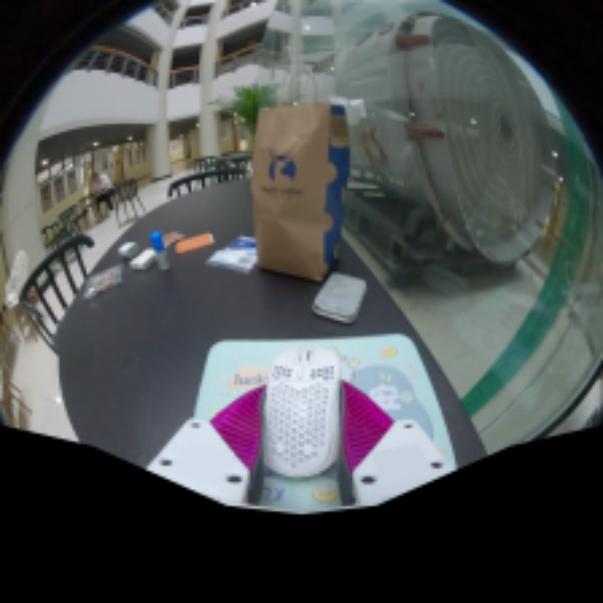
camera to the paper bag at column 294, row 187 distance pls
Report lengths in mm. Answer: ~300 millimeters
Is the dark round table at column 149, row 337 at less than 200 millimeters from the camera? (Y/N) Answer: N
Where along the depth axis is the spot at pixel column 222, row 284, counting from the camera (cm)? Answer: ~39.5 centimeters
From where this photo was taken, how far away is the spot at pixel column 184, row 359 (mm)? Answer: ~268 millimeters
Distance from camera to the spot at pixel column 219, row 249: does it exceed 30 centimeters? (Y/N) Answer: Y
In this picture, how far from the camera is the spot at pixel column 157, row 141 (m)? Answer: ~4.692 meters
